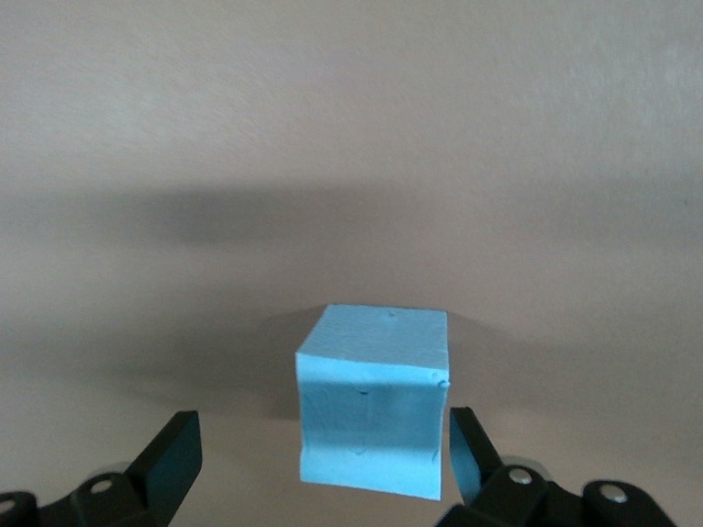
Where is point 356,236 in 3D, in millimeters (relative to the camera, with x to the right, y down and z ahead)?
(1, -14, 206)

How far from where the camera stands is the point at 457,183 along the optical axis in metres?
0.191

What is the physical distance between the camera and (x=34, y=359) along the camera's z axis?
10.34 inches

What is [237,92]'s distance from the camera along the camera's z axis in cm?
19.9

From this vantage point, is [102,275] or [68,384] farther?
[68,384]

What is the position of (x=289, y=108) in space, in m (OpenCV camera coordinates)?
(-0.030, -0.073, 0.196)

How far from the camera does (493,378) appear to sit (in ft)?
0.693

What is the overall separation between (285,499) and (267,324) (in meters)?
0.113

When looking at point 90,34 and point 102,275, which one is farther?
point 102,275

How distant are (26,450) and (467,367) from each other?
0.295m

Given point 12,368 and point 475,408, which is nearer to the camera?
point 475,408

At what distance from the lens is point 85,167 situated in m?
0.223

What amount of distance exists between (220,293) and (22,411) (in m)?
0.173

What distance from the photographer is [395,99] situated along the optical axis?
0.614 ft

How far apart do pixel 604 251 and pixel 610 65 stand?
0.253 ft

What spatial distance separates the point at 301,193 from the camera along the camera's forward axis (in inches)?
8.10

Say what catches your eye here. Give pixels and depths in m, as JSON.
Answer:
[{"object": "light sky-blue block", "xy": [375, 413], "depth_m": 0.159}]

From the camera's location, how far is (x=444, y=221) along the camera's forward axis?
0.196 meters
